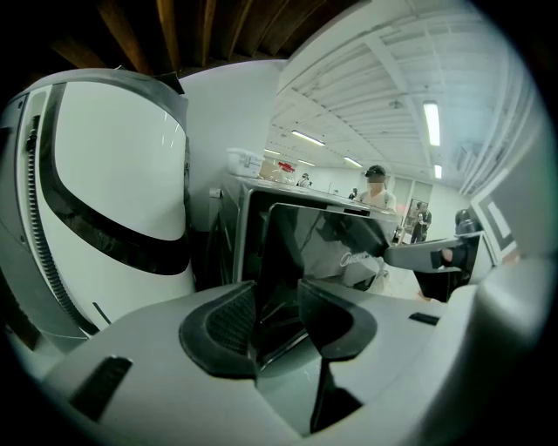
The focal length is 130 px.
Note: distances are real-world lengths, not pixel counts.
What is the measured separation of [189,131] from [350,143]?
412.9 centimetres

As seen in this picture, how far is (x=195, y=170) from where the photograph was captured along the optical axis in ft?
3.927

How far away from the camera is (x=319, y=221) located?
113mm

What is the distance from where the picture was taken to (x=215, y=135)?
1.172 metres

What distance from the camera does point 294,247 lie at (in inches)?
4.30

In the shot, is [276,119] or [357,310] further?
[276,119]

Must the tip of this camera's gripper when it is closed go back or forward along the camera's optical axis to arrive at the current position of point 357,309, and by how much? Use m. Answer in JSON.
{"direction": "back", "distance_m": 0.054}

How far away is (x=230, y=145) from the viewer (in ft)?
4.325

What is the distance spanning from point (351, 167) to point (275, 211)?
6.516 m

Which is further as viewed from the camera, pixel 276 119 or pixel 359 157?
pixel 359 157

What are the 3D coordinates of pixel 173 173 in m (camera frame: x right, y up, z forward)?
(-0.244, 0.106, 0.253)

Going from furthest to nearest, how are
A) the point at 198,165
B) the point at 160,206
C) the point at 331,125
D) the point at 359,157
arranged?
the point at 359,157 > the point at 331,125 > the point at 198,165 > the point at 160,206

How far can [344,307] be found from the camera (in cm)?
5.9

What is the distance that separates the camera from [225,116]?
1138mm

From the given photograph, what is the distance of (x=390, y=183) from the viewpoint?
170.19 inches

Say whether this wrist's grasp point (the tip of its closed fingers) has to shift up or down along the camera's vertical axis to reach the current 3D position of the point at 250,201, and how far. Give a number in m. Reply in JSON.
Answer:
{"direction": "up", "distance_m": 0.071}

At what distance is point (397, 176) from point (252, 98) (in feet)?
19.832

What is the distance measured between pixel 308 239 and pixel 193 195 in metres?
1.520

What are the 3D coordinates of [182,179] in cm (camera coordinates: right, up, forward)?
(-27.5, 11.4, 32.8)

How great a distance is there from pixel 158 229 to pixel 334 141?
4.651m

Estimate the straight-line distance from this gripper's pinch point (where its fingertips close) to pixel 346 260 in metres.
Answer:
0.074

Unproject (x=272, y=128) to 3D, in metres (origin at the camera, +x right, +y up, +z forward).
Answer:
(-0.141, 2.714, 3.496)

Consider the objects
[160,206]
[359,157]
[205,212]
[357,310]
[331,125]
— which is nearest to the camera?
[357,310]

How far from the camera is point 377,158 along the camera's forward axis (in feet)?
11.995

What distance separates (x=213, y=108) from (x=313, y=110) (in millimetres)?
2242

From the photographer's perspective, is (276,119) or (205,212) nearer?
(205,212)

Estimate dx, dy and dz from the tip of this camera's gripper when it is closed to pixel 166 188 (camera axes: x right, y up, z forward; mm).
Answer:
(-250, 119, 124)
